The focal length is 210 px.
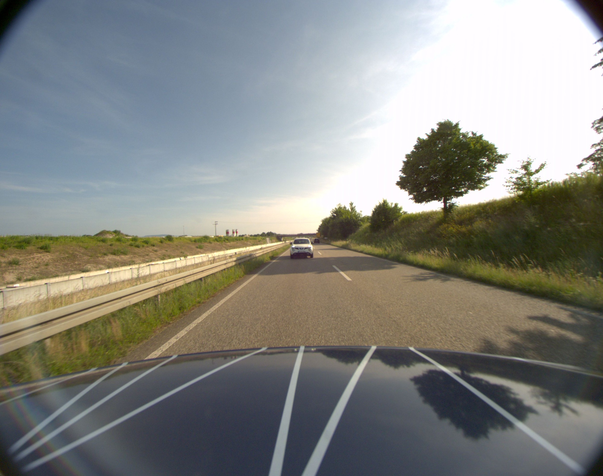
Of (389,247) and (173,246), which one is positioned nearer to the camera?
(389,247)

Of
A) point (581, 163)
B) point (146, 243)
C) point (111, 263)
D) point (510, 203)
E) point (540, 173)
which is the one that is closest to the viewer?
point (540, 173)

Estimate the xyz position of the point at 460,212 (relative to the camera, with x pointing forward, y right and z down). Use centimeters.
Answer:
(1767, 1321, -231)

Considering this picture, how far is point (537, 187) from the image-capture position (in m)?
11.1

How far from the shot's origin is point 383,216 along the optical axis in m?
31.4

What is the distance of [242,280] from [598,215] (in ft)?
46.1

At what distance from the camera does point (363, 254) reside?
62.9 feet

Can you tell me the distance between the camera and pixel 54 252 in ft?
126

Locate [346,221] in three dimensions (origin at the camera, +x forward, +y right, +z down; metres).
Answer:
(49.03, 10.11, -4.37)

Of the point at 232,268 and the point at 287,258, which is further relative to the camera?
the point at 287,258

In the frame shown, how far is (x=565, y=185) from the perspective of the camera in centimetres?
1103

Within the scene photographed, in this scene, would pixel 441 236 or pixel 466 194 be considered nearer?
pixel 441 236

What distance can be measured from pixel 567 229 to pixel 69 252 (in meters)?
64.1

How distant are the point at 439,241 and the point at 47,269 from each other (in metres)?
53.1

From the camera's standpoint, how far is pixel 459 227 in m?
14.0

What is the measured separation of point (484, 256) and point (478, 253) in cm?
39

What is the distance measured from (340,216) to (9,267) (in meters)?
58.2

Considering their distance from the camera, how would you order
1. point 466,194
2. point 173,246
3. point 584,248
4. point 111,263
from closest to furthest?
point 584,248
point 466,194
point 111,263
point 173,246

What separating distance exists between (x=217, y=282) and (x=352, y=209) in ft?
175

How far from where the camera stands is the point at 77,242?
45.7 m

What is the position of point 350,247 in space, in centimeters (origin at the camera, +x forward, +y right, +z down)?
(2626, 590, 90)

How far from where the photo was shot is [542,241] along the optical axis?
28.9 ft

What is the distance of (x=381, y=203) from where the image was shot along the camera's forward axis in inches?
1305
